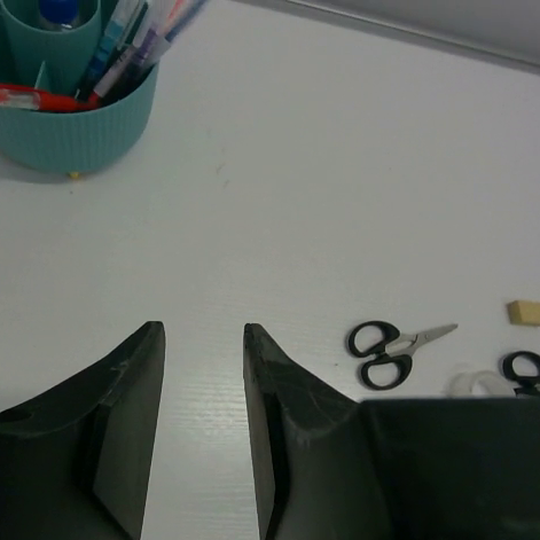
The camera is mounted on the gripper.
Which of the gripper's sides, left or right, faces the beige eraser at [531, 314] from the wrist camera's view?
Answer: right
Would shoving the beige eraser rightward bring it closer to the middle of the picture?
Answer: no
